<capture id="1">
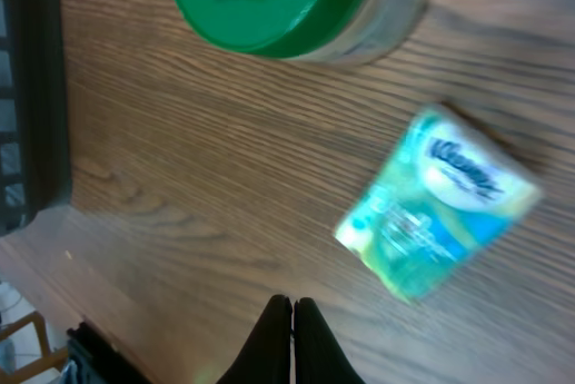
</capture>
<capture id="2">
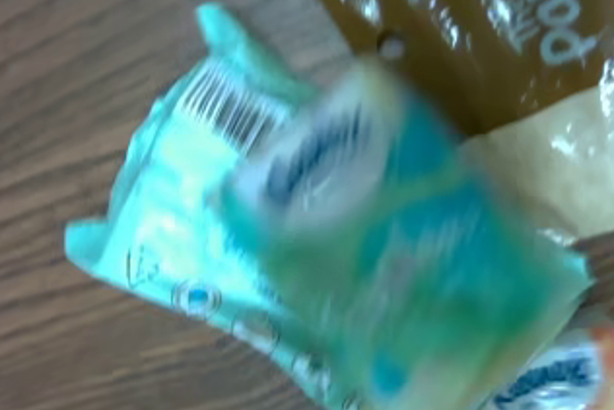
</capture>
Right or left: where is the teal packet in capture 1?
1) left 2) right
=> 2)
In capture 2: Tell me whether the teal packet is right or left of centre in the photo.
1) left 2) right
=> 2)
